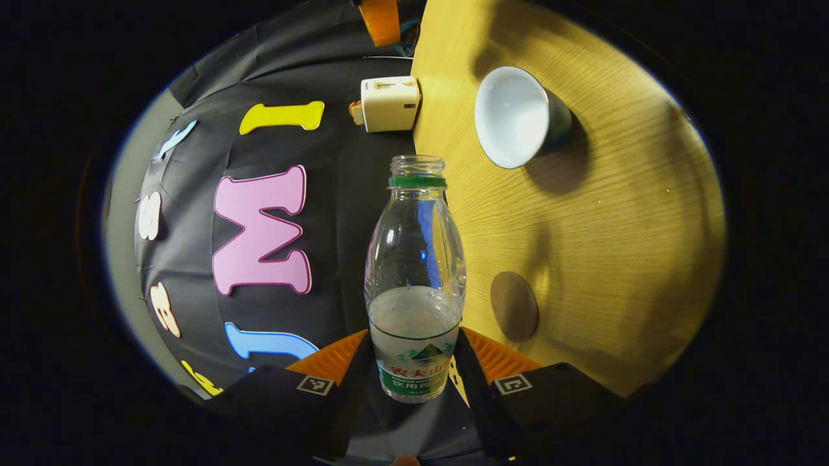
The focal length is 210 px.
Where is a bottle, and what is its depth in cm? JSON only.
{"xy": [416, 269], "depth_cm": 9.6}
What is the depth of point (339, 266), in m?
0.468
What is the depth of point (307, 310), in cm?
42.0
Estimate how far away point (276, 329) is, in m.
0.380
